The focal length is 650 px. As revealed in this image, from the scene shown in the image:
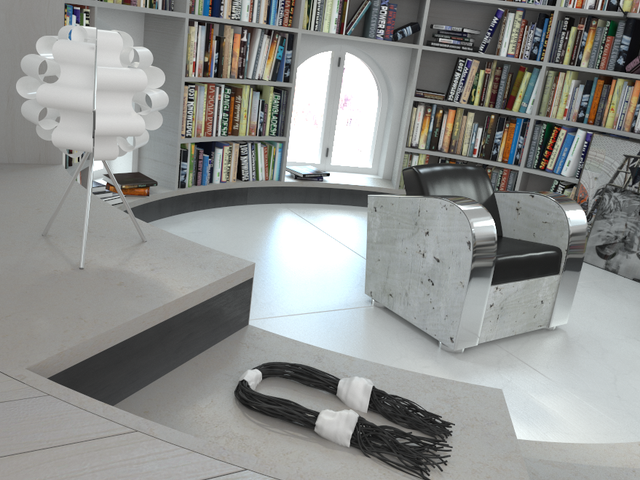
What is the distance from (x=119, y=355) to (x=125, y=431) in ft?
1.15

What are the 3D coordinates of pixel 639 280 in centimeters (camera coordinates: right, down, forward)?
(207, 26, 419)

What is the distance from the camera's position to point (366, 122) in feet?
107

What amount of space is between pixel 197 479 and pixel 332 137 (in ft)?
15.3

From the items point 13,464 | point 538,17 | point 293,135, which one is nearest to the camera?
point 13,464

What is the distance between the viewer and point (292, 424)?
4.27 ft

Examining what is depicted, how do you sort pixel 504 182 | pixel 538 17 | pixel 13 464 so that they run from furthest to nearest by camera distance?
1. pixel 504 182
2. pixel 538 17
3. pixel 13 464

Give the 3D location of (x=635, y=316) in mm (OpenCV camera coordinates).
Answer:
(1755, 425, 3595)

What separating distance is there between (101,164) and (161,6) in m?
11.8

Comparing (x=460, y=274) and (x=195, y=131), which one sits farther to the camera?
(x=195, y=131)

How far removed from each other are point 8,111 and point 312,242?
2.19 metres

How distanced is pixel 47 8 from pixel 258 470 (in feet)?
6.22

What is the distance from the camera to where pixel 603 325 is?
3412mm

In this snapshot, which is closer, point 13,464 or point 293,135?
point 13,464

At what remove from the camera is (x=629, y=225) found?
425 centimetres

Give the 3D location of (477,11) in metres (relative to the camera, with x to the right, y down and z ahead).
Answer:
(1.21, -1.77, 4.95)

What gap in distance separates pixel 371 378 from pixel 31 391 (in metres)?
0.77

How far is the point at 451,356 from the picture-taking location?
284cm

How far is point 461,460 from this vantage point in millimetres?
1257

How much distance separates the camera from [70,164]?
122 inches

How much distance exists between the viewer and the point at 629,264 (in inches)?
167

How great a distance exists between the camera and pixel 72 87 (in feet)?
4.43

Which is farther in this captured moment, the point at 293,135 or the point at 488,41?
the point at 293,135
